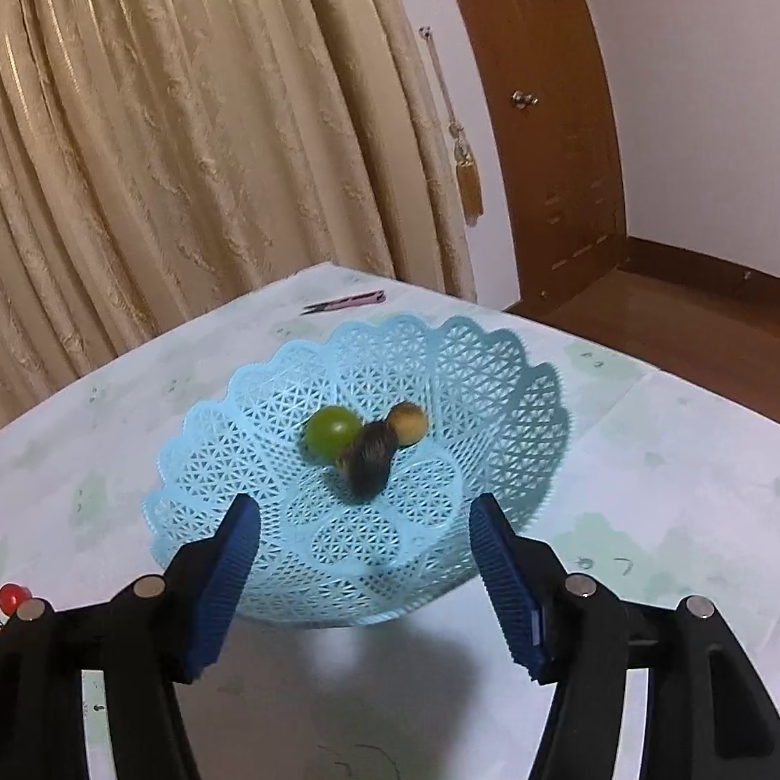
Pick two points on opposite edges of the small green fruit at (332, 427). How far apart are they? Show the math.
Actual size ≈ 3.3 cm
Opposite edges: (310, 450), (350, 410)
Size in the image = sqrt((350 - 310)^2 + (450 - 410)^2) = 57 px
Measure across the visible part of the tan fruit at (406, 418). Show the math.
Actual size ≈ 2.5 cm
Opposite edges: (398, 404), (419, 441)
Size in the image = sqrt((419 - 398)^2 + (441 - 404)^2) = 43 px
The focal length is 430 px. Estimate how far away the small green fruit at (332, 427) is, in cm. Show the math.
Depth = focal length * actual size / size in the image = 430 * 3.3 / 57 = 24.9 cm
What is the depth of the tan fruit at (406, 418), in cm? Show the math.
Depth = focal length * actual size / size in the image = 430 * 2.5 / 43 = 25.0 cm
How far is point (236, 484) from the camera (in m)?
0.248
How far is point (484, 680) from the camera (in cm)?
13.6
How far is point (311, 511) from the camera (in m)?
0.234
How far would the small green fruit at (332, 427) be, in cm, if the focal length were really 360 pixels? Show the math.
Depth = focal length * actual size / size in the image = 360 * 3.3 / 57 = 20.8 cm
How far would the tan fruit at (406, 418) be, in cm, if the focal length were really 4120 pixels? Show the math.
Depth = focal length * actual size / size in the image = 4120 * 2.5 / 43 = 239.5 cm
